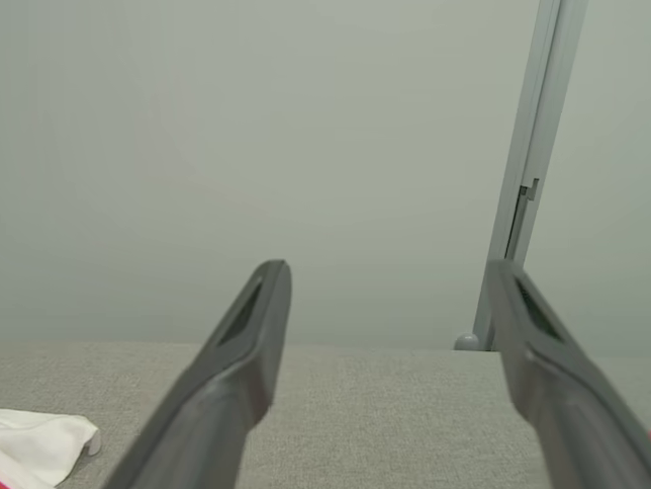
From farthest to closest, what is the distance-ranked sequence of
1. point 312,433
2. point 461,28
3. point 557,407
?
point 461,28 > point 312,433 > point 557,407

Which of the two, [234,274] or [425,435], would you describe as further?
[234,274]

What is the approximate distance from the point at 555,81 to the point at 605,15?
0.112 m

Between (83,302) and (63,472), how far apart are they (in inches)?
17.29

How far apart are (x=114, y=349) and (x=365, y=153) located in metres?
0.374

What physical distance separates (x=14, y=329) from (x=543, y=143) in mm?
764

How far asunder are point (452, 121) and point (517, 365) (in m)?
0.624

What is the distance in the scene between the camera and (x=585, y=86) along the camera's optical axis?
0.653 metres

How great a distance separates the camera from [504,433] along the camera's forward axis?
1.161 ft

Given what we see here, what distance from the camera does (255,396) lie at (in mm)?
84

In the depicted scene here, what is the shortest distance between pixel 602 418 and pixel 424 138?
631mm

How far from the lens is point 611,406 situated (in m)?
0.063

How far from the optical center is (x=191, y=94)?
2.052ft

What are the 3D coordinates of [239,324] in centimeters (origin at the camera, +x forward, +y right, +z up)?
(9.1, -1.5, -1.4)

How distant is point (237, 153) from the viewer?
0.653 m

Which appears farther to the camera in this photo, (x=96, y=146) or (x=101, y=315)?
(x=101, y=315)

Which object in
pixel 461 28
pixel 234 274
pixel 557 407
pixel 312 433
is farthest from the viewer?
pixel 234 274

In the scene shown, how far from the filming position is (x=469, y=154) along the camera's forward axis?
675 millimetres

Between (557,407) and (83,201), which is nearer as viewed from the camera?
(557,407)

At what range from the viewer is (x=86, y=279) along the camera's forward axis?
697 millimetres

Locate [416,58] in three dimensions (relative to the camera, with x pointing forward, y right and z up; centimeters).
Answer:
(62.5, 11.9, 24.1)

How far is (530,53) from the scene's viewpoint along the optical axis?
2.072 ft

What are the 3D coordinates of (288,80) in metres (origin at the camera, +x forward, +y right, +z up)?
(0.626, -0.046, 0.204)
